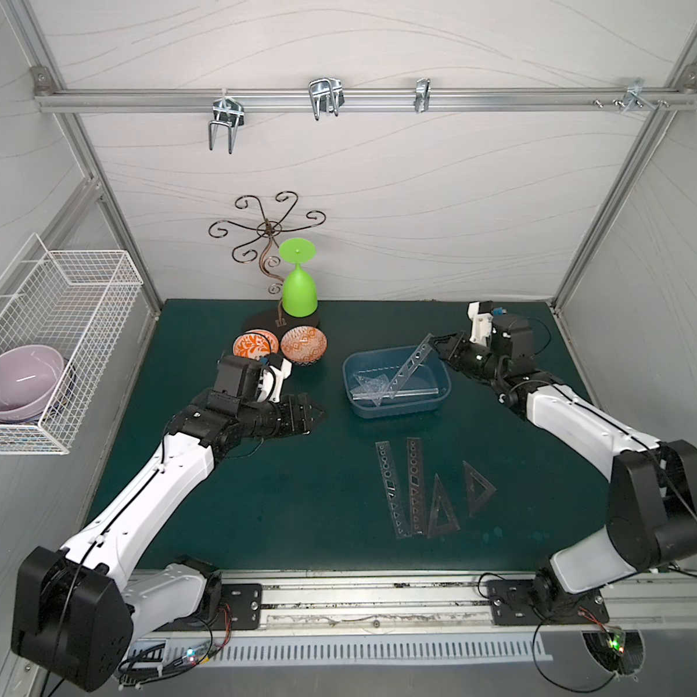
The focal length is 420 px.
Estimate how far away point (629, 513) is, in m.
0.462
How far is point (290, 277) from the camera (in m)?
0.919
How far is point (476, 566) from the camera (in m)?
0.803
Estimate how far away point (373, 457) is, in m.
0.934
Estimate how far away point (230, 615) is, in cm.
73.9
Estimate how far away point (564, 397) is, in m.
0.602
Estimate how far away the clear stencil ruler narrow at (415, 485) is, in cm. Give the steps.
True size ~ 20.6 cm
Endpoints: (415, 436), (415, 534)
Size in pixels = 534 - 436 = 98 px
Distance from the camera = focal length * true size / size in pixels = 420 * 20.6 / 98 = 88.3 cm
